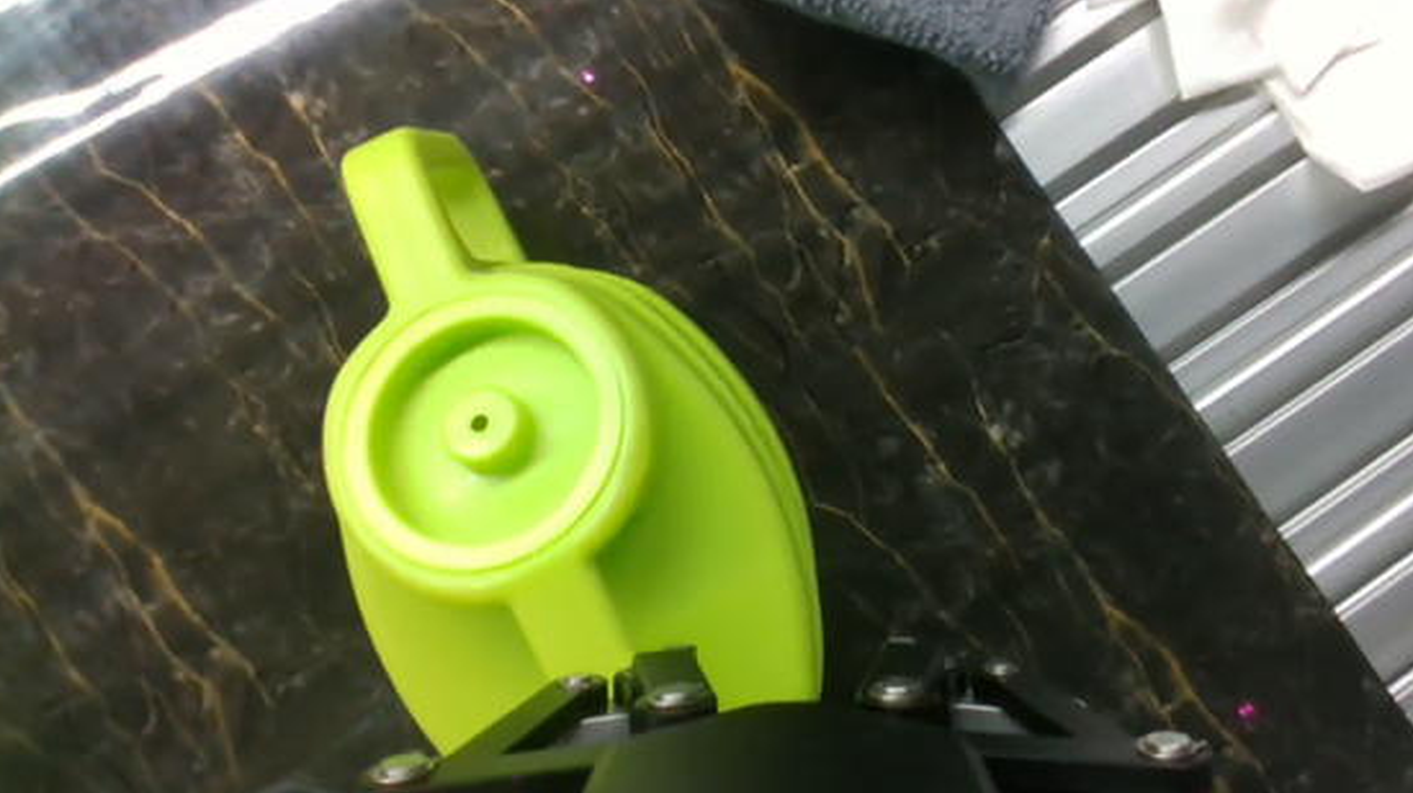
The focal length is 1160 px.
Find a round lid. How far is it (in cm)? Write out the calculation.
Position in the image: (495, 408)
Opposite edges: (338, 443), (642, 403)
Span in the image = √((642 - 338)² + (443 - 403)²) = 307 px
Actual span ≈ 7.6 cm
Depth = focal length × actual span / span in the image = 1160 × 7.6 / 307 = 28.7 cm
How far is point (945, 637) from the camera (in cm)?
45.6
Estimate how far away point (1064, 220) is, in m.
0.462
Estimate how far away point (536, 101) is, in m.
0.449
